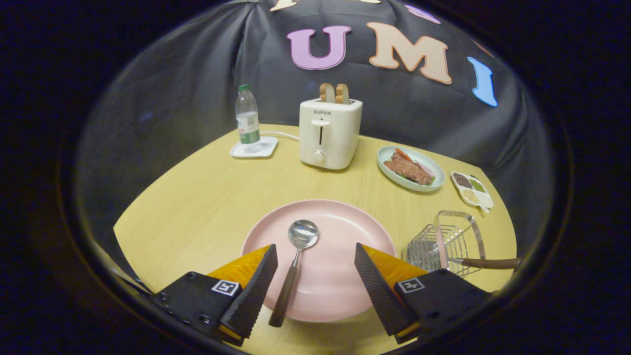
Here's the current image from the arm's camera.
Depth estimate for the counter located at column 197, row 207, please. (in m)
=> Depth: 0.272 metres.
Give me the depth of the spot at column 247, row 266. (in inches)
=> The camera is 3.8 inches from the spot at column 247, row 266.
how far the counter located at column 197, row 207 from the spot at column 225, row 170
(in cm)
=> I'd say 14.6 centimetres.
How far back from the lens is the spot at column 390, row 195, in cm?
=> Around 32.2 centimetres.
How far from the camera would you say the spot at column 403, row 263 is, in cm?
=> 9.6 centimetres, roughly.
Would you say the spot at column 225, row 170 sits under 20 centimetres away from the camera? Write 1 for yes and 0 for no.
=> 0
